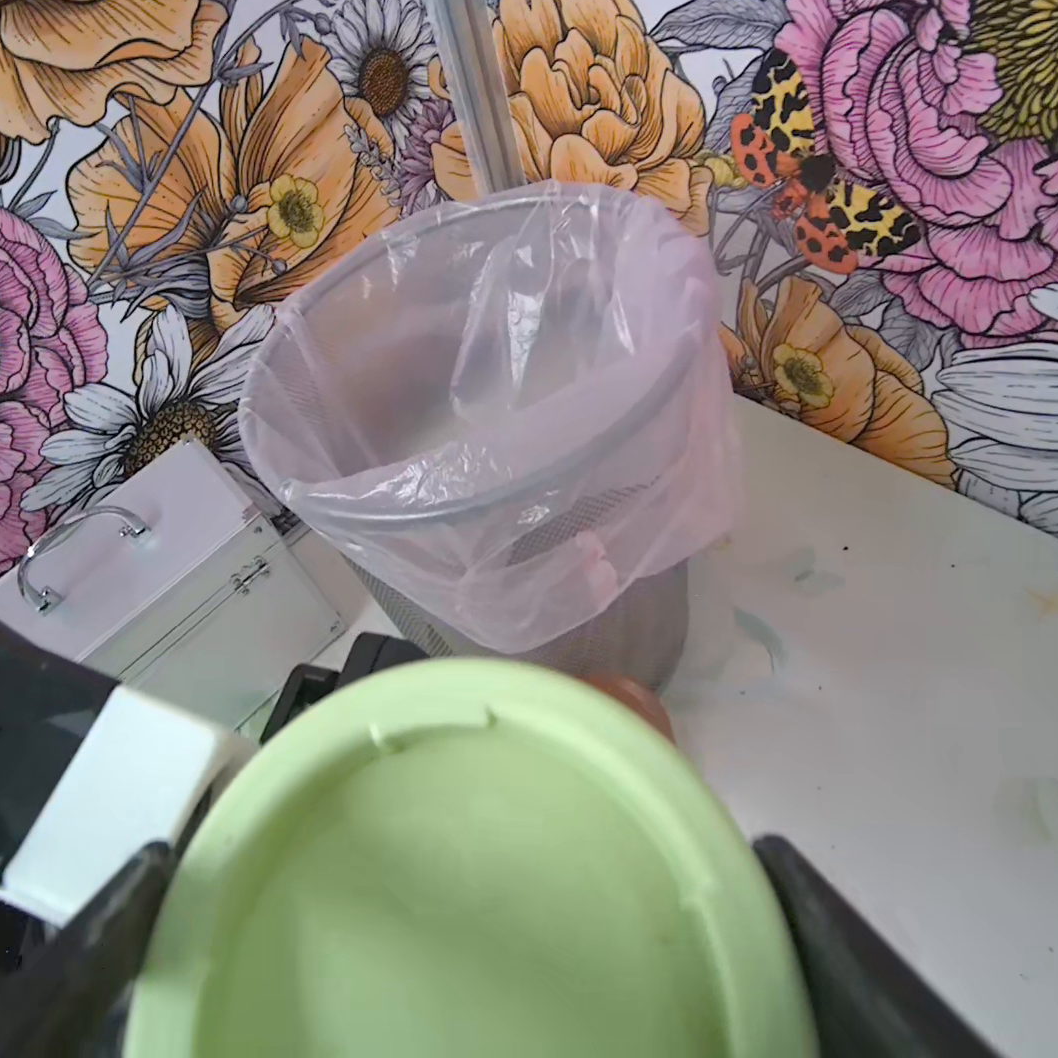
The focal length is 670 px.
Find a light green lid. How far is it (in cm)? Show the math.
Position in the image: (468, 872)
Endpoints: (183, 859), (755, 859)
Size in pixels = 755 − 183 = 572 px
Real size ≈ 7.0 cm
Distance = focal length × real size ÷ size in pixels = 670 × 7.0 ÷ 572 = 8.2 cm
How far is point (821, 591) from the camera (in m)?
0.510
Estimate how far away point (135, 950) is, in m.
0.077
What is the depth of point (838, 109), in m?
0.440
